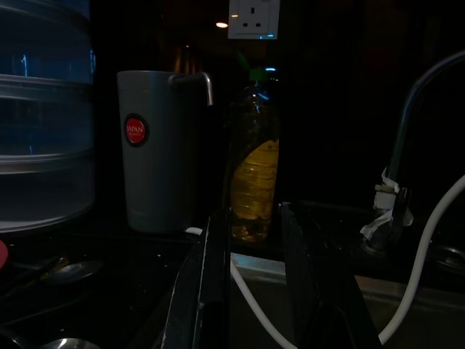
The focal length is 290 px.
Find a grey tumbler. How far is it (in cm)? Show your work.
Position in the image: (160, 105)
Opposite edges: (164, 72), (164, 233)
Size in the image = 233 - 72 = 161 px
Real size ≈ 22.9 cm
Distance from the camera = focal length · real size / size in the image = 290 · 22.9 / 161 = 41.2 cm
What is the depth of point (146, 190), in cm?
41.9
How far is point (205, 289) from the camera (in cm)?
6.8
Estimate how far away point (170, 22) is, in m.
0.485
